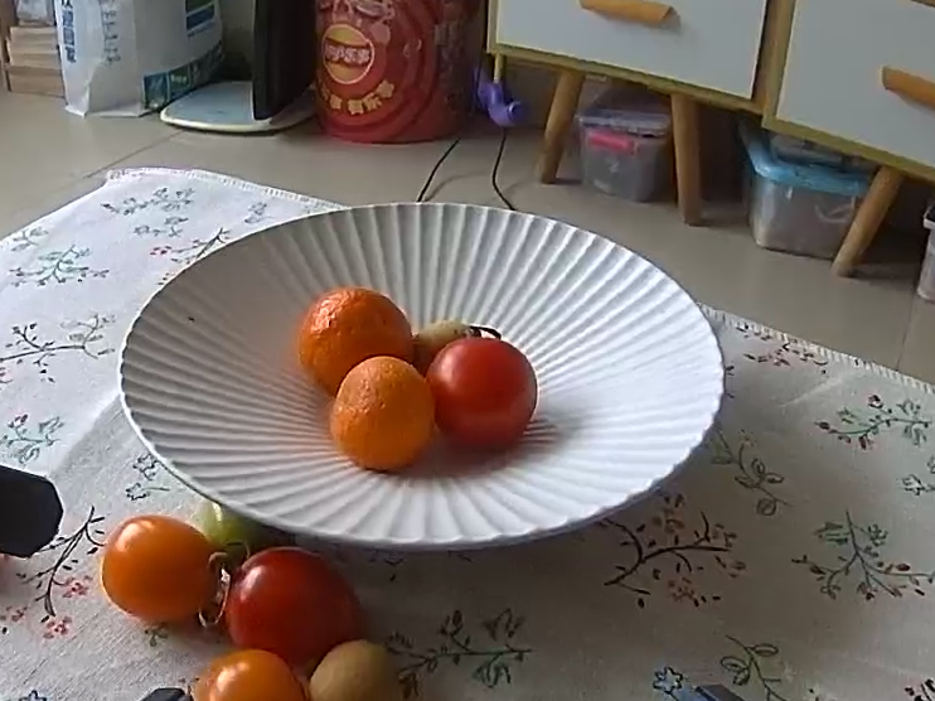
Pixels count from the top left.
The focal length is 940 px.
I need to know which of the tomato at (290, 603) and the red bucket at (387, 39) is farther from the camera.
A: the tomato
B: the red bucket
B
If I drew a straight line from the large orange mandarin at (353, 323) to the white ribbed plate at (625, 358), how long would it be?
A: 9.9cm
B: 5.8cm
A
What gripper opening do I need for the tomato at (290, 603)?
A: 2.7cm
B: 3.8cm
B
